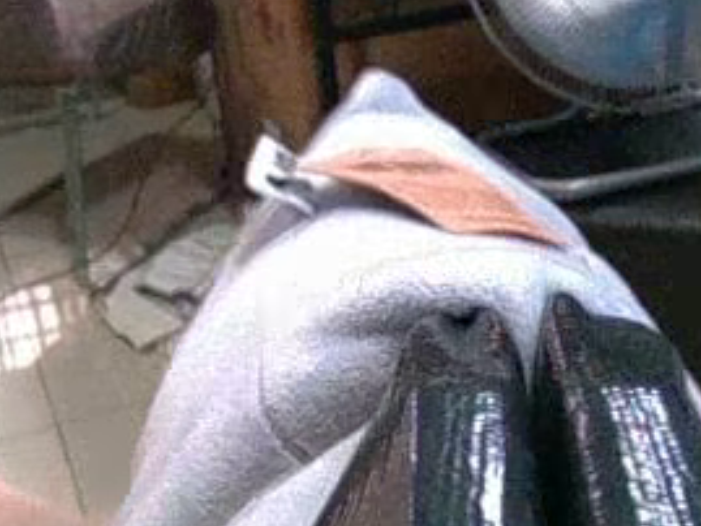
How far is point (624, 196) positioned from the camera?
1.158 m

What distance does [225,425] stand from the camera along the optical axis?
118 mm

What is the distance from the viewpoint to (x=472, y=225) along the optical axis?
140 millimetres

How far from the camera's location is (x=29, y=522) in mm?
740

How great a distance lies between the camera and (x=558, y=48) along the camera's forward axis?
45.29 inches

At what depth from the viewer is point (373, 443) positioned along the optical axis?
7.5 cm

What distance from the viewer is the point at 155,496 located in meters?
0.133

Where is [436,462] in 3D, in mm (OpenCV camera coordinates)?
(6, 13, 68)

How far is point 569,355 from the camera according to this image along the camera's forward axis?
0.083m

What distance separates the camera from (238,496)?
118 millimetres
